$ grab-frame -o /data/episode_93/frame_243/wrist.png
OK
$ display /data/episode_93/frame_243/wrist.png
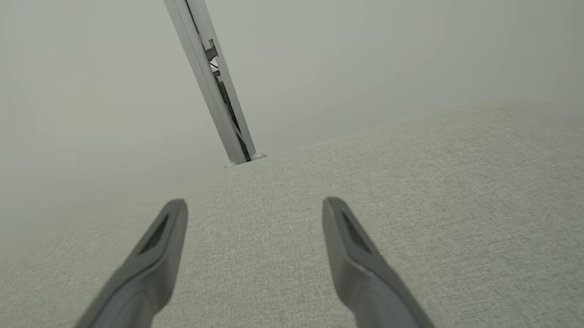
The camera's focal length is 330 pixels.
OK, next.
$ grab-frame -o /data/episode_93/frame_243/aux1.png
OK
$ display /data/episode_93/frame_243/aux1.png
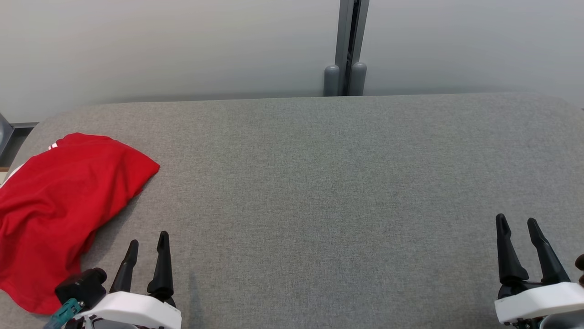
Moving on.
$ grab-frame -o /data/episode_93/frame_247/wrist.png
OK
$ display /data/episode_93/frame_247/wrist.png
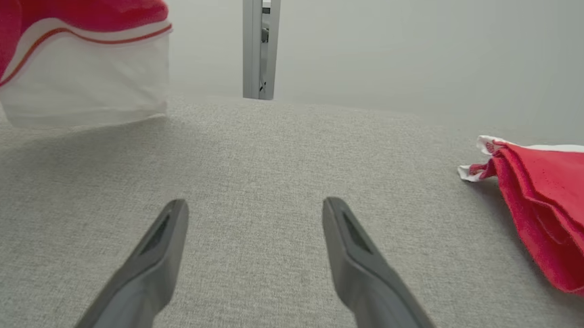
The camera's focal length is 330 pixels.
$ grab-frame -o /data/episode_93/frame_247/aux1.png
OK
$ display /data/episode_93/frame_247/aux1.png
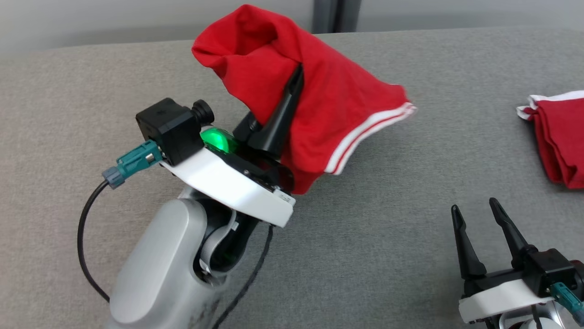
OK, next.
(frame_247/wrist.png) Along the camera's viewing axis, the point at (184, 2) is 47.2 centimetres out.
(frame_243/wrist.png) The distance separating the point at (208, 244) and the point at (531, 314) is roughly 22.3 centimetres.
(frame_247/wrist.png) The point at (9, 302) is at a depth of 14.3 centimetres.
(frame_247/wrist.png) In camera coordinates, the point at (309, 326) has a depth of 16.2 centimetres.
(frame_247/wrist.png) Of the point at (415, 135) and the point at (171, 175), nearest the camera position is the point at (171, 175).
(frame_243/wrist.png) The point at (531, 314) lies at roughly 19.5 centimetres from the camera.
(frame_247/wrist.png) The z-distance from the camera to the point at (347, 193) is 24.1 centimetres.
